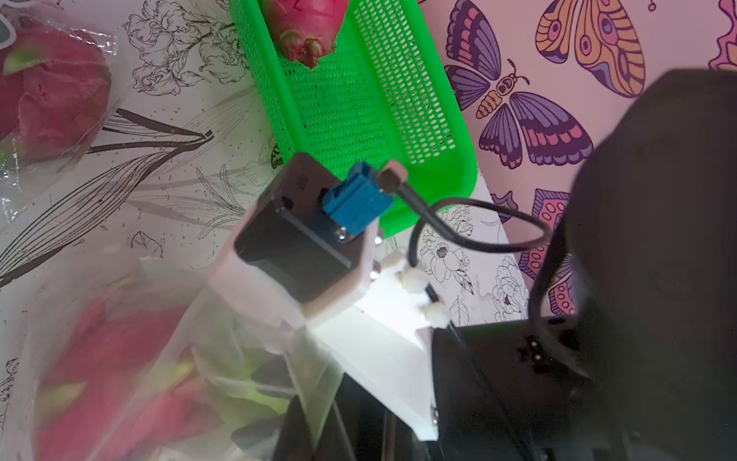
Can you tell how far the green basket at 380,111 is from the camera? 56.2 centimeters
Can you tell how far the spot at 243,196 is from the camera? 40.5 centimeters
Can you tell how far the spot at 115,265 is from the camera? 31.3 centimeters
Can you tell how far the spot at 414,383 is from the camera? 14.7 centimeters
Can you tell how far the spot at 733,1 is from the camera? 46.6 centimeters
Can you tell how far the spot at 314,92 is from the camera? 49.4 centimeters
